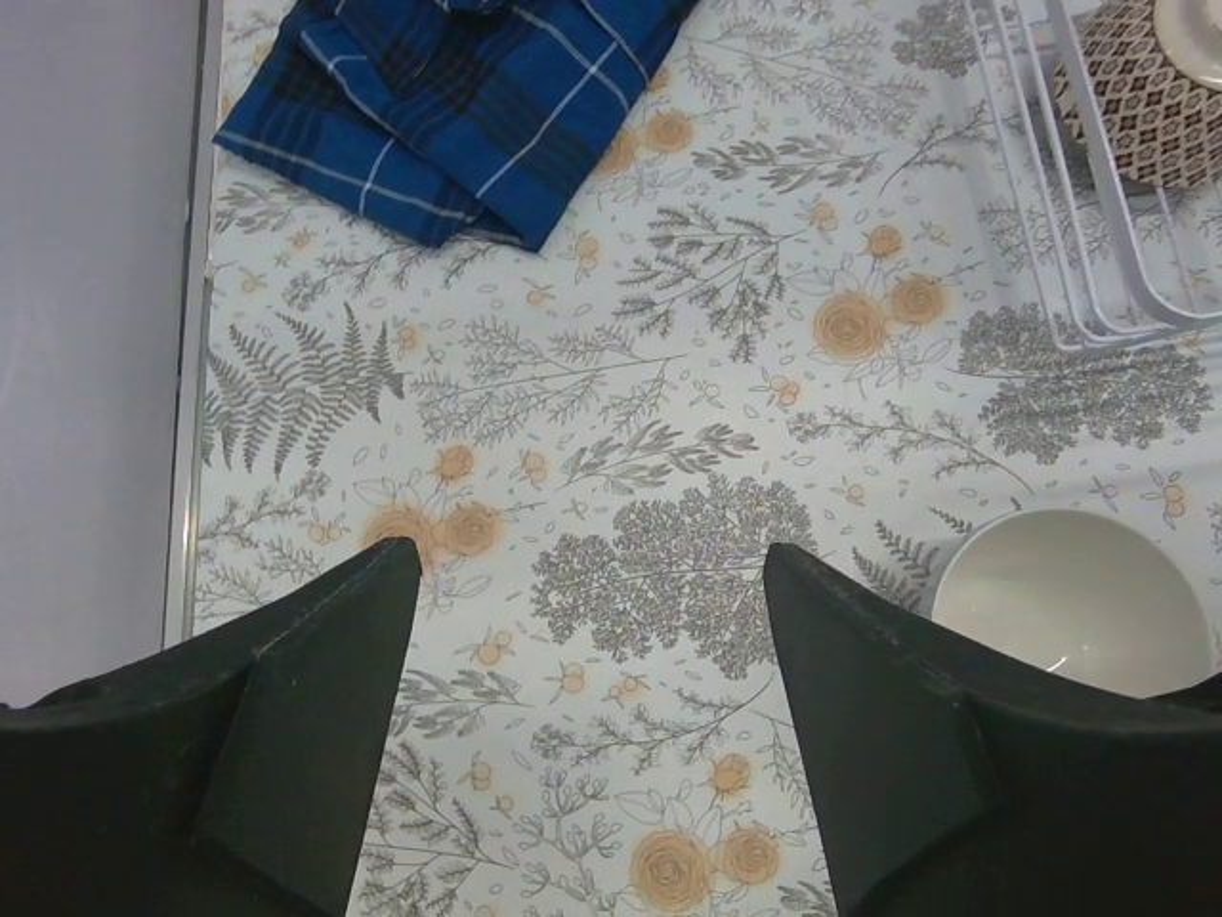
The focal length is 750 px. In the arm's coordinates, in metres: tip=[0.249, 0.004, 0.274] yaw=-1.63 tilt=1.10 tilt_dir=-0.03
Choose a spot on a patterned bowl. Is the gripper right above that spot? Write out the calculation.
Patterned bowl: at (1152, 52)
Where the gripper would land: (620, 605)
Gap right in the image ≈ 0.261 m
Gap up in the image ≈ 0.259 m
Image right, in the arm's axes = (cos(yaw), sin(yaw)) = (cos(-1.63), sin(-1.63)) = (-0.059, -0.998)
Image up, in the arm's axes = (-sin(yaw), cos(yaw)) = (0.998, -0.059)
Move = gap right × image right + gap up × image up = 0.261 × (-0.059, -0.998) + 0.259 × (0.998, -0.059) = (0.243, -0.276) m
Goal = tip + move = (0.249, 0.004) + (0.243, -0.276) = (0.492, -0.272) m
Length of the move = √(0.243² + (-0.276)²) = 0.368 m
Lined up (within 0.02 m)? 0.368 ≥ 0.02, so no
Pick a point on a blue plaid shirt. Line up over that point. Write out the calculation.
Blue plaid shirt: at (443, 119)
Where the gripper would land: (620, 605)
Gap right in the image ≈ -0.101 m
Gap up in the image ≈ 0.277 m
Image right, in the arm's axes = (cos(yaw), sin(yaw)) = (cos(-1.63), sin(-1.63)) = (-0.059, -0.998)
Image up, in the arm's axes = (-sin(yaw), cos(yaw)) = (0.998, -0.059)
Move = gap right × image right + gap up × image up = -0.101 × (-0.059, -0.998) + 0.277 × (0.998, -0.059) = (0.282, 0.084) m
Goal = tip + move = (0.249, 0.004) + (0.282, 0.084) = (0.531, 0.088) m
Length of the move = √(0.282² + 0.084²) = 0.294 m
Lined up before moving (within 0.02 m)? 0.294 ≥ 0.02, so no
